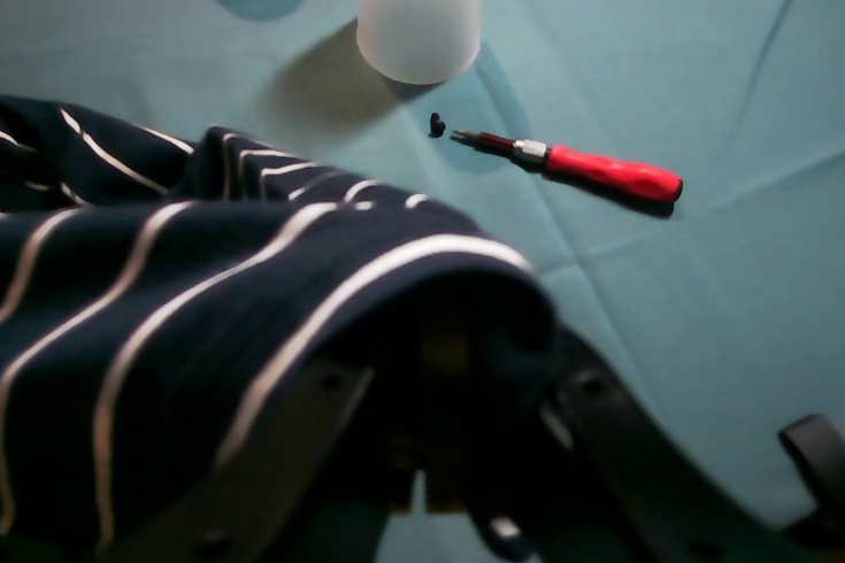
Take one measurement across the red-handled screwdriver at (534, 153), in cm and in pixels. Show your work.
Actual size ≈ 14.4 cm
Endpoints: (452, 133), (680, 190)
Size in the image = √((680 − 452)² + (190 − 133)²) = 235 px
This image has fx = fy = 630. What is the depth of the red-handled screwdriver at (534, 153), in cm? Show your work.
Depth = focal length × actual size / size in the image = 630 × 14.4 / 235 = 38.6 cm
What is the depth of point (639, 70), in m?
0.431
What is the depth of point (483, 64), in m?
0.423
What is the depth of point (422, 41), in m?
0.392
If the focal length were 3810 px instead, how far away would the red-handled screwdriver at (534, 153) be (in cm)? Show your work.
Depth = focal length × actual size / size in the image = 3810 × 14.4 / 235 = 233.5 cm
